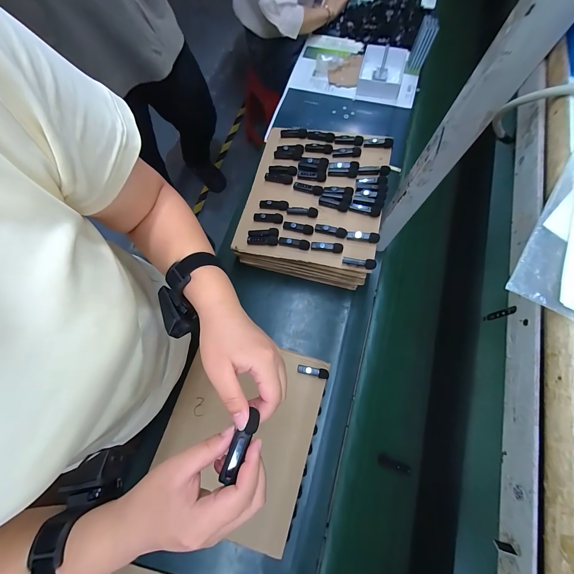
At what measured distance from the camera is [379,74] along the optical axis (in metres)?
0.802

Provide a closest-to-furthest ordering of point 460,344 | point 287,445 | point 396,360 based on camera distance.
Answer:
point 287,445 → point 460,344 → point 396,360

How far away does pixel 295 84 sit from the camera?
0.855 meters

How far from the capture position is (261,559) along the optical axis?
0.489 metres

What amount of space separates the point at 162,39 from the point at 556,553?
108.0cm

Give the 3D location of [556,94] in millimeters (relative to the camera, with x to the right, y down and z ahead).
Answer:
(225, -161, 218)

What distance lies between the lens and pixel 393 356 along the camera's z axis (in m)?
0.760

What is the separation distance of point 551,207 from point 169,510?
14.05 inches

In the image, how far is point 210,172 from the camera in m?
1.597

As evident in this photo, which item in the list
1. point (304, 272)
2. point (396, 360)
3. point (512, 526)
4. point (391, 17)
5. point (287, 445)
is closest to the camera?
point (512, 526)

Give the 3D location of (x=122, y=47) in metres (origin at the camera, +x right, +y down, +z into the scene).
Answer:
(-0.389, -0.565, 0.618)

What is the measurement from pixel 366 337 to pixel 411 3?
1.091 m

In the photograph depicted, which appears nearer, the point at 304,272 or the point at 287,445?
the point at 287,445

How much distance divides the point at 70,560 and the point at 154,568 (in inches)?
16.05

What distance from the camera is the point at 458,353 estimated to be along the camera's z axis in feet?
2.221

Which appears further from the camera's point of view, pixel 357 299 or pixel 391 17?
pixel 391 17

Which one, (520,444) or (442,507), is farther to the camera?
(442,507)

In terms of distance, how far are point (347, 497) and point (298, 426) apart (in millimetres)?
249

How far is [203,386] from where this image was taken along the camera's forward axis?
22.17 inches

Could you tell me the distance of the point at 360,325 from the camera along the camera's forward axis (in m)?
0.607

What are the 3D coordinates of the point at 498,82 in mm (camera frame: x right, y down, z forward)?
(219, -211, 270)

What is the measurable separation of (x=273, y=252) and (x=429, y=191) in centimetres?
30.4

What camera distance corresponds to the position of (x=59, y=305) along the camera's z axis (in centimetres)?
18.4
